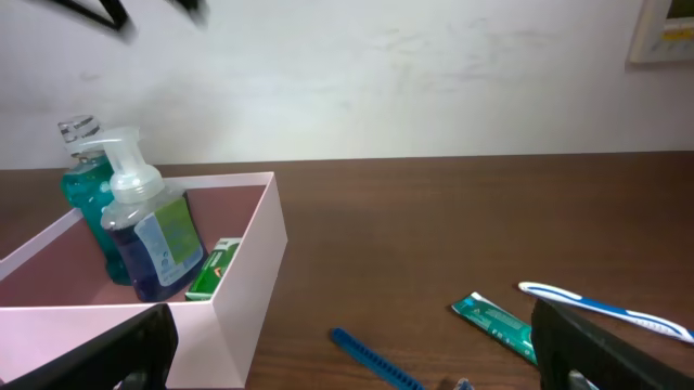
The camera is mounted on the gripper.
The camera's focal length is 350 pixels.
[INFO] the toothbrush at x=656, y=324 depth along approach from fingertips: 13.7 centimetres
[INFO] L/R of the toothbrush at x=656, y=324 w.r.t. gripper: right
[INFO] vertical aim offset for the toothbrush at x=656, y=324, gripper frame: down 13.7 centimetres
